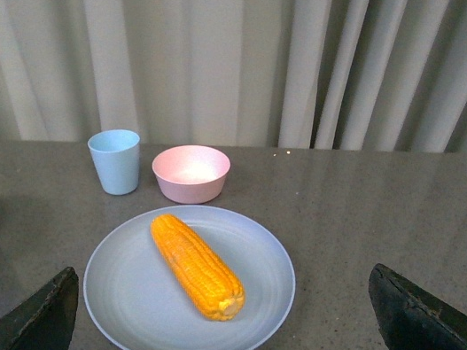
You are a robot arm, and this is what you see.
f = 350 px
A gripper closing on the corn needs an opening of about 0.048 meters.
